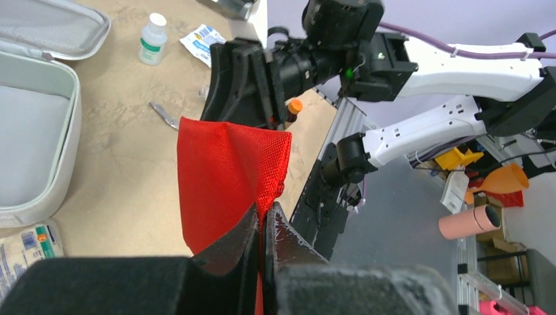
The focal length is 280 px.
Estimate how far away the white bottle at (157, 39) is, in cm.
50.2
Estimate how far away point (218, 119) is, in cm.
30.6
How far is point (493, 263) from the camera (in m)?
2.110
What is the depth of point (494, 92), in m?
0.374
